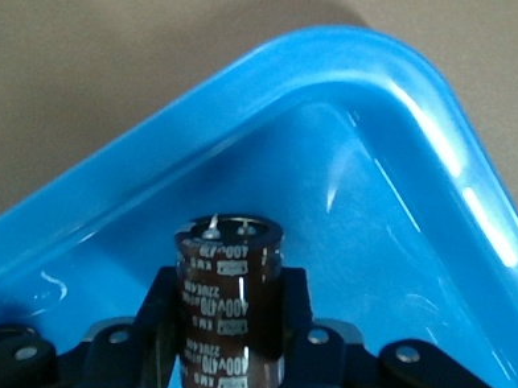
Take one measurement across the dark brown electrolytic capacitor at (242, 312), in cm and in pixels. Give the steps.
True span ≈ 2.6 cm
Opposite edges: (182, 313), (282, 312)
Span in pixels = √((282 - 182)² + (313 - 312)²) = 100 px
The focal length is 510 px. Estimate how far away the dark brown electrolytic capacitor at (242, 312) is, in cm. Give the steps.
Depth = focal length × true span / span in pixels = 510 × 2.6 / 100 = 13.3 cm
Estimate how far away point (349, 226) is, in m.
0.168
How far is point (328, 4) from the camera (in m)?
0.151
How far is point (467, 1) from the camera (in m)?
0.152
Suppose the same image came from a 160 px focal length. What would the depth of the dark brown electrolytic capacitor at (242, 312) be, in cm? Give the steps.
Depth = focal length × true span / span in pixels = 160 × 2.6 / 100 = 4.2 cm
